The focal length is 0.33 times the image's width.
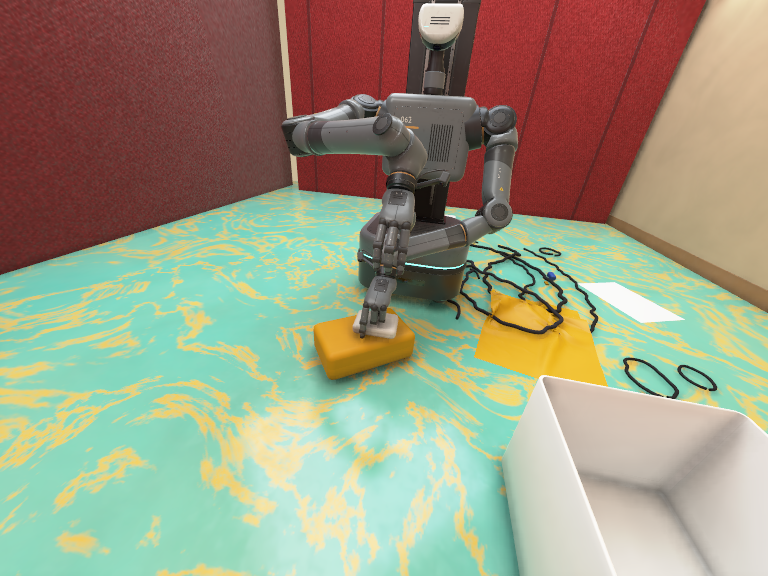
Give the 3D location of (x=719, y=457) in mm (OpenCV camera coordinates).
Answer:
(536, 271, 451)

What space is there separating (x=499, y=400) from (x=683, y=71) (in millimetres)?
2723

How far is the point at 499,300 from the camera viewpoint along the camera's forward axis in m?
1.079

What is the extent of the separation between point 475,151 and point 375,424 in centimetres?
245.0

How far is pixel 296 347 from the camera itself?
840mm

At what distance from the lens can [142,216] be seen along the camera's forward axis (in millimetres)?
1573

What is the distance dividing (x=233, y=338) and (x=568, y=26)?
2847mm

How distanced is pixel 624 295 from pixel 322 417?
4.644ft

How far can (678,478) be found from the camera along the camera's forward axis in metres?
0.509

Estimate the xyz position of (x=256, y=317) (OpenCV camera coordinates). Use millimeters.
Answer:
(-432, 100, 956)

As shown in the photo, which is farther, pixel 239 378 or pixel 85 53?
pixel 85 53

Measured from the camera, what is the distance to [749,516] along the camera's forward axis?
0.402 m

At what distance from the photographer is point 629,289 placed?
1.343 meters

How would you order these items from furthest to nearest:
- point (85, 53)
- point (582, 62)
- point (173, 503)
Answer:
1. point (582, 62)
2. point (85, 53)
3. point (173, 503)

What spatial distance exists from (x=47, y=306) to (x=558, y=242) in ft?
8.297

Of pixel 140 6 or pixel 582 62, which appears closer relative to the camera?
pixel 140 6

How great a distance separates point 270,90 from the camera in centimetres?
248.9

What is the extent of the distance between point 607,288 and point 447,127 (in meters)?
1.095

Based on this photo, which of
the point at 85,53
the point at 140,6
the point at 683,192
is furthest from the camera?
the point at 683,192

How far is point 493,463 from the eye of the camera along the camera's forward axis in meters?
0.577

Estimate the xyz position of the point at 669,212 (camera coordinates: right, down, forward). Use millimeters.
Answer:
(1856, -491, 1833)

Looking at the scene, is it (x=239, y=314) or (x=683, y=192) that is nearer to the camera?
(x=239, y=314)

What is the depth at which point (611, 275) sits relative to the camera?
1.477m
